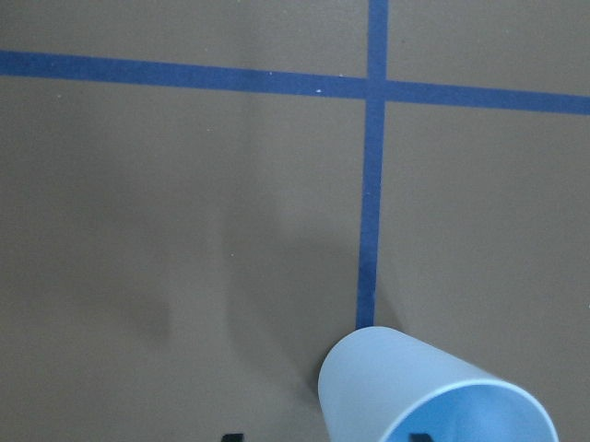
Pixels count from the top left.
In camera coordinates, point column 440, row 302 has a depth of 22.7 cm.
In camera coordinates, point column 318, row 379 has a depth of 21.3 cm.
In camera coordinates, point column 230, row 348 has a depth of 20.6 cm.
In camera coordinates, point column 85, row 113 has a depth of 18.2 cm.
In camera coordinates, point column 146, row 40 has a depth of 18.4 cm.
